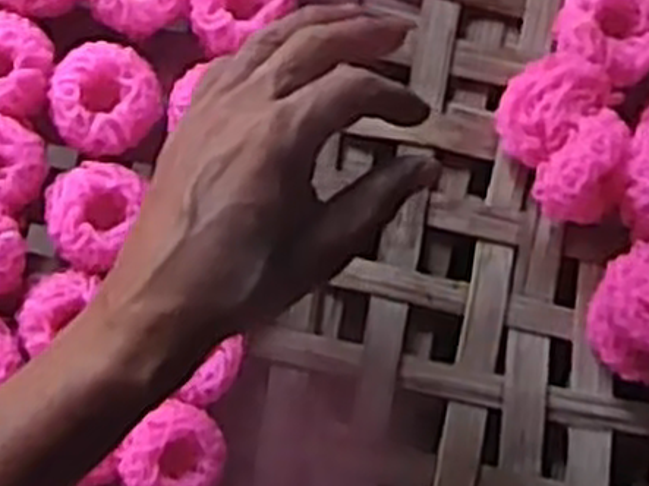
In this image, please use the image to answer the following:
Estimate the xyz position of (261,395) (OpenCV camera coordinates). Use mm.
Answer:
(-31, 74, 547)

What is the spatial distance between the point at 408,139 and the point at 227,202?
0.603 feet

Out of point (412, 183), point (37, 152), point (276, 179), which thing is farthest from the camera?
point (37, 152)

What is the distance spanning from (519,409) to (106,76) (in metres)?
0.252

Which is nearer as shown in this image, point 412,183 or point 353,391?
point 412,183

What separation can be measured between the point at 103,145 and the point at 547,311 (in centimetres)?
22.8

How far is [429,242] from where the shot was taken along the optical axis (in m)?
0.569

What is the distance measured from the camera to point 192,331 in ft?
1.329

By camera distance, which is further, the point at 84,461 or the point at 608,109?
the point at 608,109

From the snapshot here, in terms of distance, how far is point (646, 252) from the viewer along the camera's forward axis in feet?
1.760

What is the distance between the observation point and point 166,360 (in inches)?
16.00

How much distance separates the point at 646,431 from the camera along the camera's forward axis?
550mm

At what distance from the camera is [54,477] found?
41.6 cm

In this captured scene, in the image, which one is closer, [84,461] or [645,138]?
[84,461]

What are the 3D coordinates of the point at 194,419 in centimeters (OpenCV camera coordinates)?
(-6.0, 8.2, 51.8)

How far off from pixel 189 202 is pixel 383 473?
0.654 ft

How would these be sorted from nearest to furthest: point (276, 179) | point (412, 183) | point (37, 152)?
point (276, 179), point (412, 183), point (37, 152)

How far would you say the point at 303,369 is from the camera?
0.548 metres

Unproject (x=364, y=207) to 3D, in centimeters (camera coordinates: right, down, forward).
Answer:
(1.4, -1.3, 42.6)

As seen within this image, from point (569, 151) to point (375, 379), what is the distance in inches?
5.46

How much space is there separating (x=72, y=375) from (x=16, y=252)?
0.441 feet

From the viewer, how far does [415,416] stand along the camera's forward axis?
1.799 ft

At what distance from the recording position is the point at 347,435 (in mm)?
543
